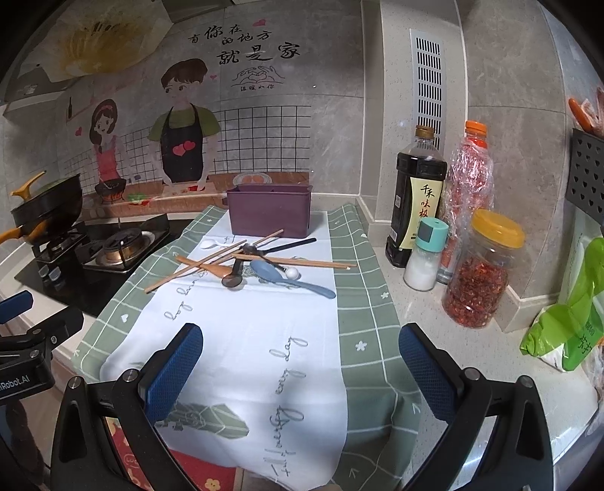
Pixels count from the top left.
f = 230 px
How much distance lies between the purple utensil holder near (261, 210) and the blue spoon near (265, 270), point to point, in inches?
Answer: approximately 6.4 inches
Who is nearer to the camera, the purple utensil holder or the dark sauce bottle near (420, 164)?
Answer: the dark sauce bottle
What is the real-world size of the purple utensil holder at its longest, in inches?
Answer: approximately 7.2 inches
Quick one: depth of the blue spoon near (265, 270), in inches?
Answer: approximately 15.5 inches
